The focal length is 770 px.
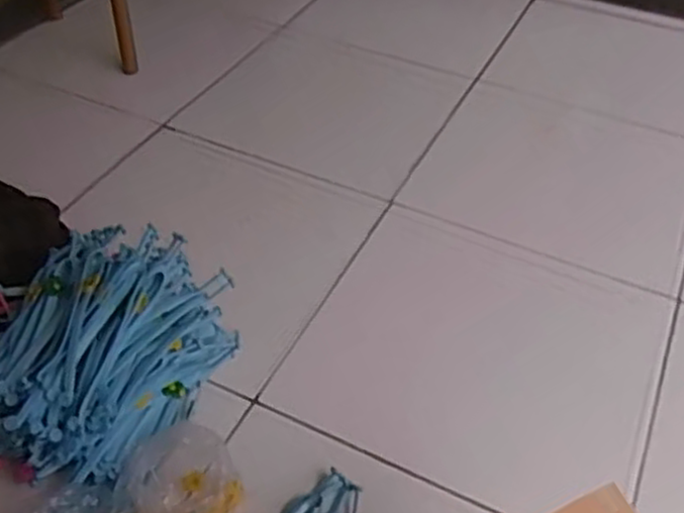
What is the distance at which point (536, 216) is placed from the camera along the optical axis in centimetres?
123.6

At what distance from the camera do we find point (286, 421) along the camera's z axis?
81.9 centimetres

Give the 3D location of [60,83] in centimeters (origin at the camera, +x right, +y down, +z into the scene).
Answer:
(-46.6, -28.6, 124.3)

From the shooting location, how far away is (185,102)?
1255mm

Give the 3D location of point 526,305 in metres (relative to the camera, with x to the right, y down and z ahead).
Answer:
(0.237, 0.063, 1.000)

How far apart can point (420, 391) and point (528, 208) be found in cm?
39.0

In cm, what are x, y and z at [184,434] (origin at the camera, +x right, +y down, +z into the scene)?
(-14.8, 16.7, 71.1)

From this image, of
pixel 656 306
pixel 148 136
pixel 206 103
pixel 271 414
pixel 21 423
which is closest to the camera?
pixel 21 423

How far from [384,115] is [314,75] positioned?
0.143 meters

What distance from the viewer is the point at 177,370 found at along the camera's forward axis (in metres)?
0.754

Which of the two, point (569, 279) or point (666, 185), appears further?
point (666, 185)

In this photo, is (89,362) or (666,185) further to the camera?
(666,185)

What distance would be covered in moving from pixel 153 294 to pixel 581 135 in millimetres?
802

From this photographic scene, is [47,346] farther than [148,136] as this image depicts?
No

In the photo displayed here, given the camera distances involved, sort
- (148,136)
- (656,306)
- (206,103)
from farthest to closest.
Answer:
(206,103) > (148,136) > (656,306)

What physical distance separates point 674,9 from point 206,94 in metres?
0.915

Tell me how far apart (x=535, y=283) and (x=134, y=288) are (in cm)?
52.1

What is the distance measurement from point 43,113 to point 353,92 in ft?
1.697

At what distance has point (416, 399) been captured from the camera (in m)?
1.009

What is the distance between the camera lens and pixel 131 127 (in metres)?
1.165

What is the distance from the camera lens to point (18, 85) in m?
1.196

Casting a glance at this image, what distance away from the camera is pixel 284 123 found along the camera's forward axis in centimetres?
136.2

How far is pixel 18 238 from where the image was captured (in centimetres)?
81.3
